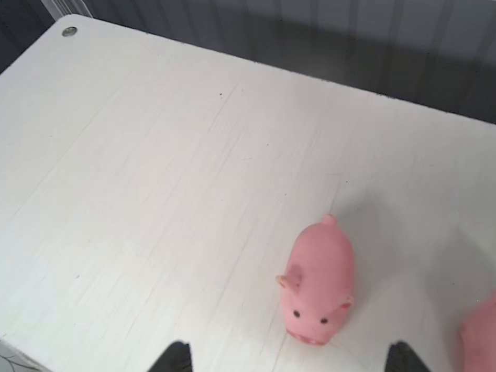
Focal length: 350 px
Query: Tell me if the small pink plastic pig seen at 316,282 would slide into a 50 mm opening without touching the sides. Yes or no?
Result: yes
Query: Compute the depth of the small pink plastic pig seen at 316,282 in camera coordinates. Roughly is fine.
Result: 144 mm
